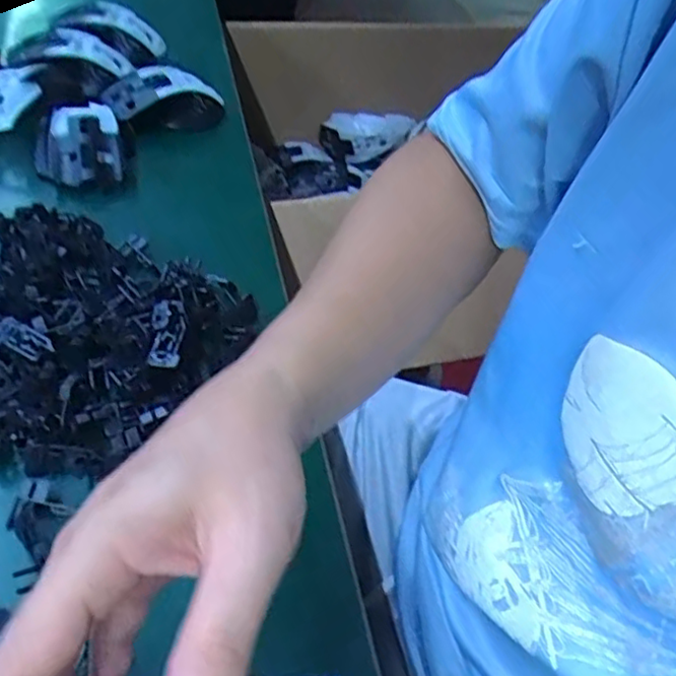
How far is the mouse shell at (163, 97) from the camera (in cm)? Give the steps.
Endpoints: (103, 91), (225, 110)
True span ~ 12.2 cm
Span in the image = sqrt((225 - 103)**2 + (110 - 91)**2) = 123 px
Focal length ~ 670 px
Depth = focal length * true span / span in the image = 670 * 12.2 / 123 = 66.5 cm
